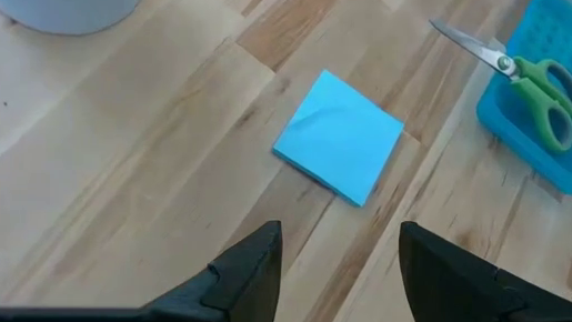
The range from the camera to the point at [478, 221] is 0.28m.
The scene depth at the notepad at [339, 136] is 0.26m.
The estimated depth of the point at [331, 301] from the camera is 0.24m.
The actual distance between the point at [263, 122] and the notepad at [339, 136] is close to 0.06m.
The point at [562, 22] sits 0.36m from the camera.
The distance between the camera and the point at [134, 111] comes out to 0.25m.
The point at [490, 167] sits 0.30m from the camera.
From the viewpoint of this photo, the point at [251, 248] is 0.08m away.
